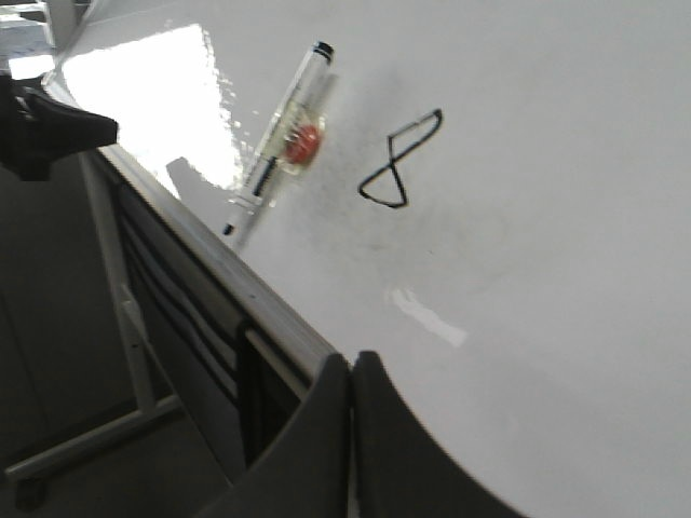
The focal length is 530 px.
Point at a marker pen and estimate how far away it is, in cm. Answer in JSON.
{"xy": [276, 148], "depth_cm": 33.9}
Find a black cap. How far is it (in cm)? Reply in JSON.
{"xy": [325, 49], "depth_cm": 33.7}
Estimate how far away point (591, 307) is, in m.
0.206
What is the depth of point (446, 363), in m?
0.235
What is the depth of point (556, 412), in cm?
20.1
